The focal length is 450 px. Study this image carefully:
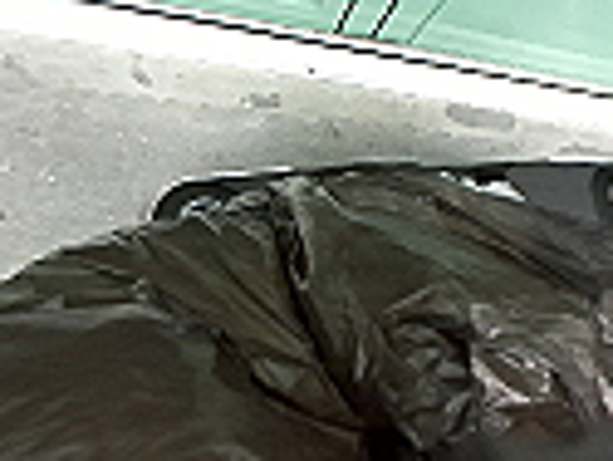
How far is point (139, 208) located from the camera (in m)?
0.73

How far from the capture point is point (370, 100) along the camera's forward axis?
84.6 cm

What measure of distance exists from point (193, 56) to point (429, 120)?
454 millimetres

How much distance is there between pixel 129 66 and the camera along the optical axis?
761 mm

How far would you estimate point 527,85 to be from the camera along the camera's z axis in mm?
904

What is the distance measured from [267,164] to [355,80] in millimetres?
241

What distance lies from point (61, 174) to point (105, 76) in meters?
0.18

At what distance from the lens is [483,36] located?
80.9 cm

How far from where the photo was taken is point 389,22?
780 millimetres

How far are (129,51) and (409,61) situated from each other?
0.50 meters

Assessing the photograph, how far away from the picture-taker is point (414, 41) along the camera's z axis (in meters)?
0.83

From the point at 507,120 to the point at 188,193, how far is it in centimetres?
72.9

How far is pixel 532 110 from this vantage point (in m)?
0.93

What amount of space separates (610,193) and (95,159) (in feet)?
2.50

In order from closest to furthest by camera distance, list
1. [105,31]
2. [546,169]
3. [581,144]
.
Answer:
[546,169] → [105,31] → [581,144]

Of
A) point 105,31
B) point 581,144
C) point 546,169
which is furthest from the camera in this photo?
point 581,144

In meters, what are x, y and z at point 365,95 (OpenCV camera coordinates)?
(0.113, -0.258, 0.844)

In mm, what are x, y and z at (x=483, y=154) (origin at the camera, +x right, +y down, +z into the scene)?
(361, -156, 889)

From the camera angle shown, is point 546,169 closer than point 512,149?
Yes

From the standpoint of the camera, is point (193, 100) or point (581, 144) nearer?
point (193, 100)

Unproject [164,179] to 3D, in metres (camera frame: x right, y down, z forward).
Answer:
(-0.233, -0.085, 0.747)

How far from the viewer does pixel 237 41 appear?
79.0 cm
